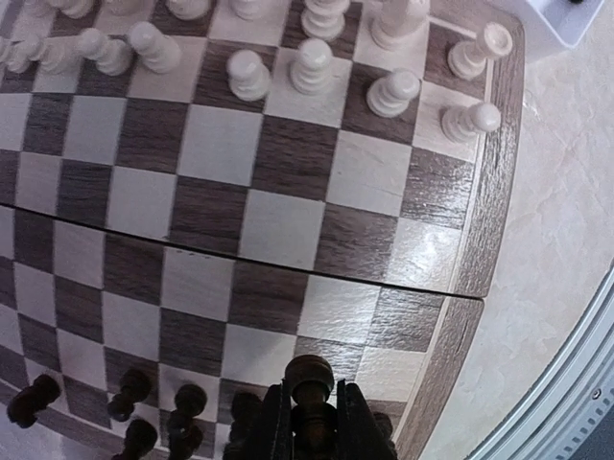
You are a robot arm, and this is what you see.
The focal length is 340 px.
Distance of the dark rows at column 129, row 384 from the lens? The distance from the camera to the dark rows at column 129, row 384 is 13.4 cm.
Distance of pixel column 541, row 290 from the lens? The distance from the camera to pixel column 541, row 290 is 17.2 cm.
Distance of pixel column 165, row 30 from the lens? The distance from the camera to pixel column 165, row 30 is 12.0 cm.
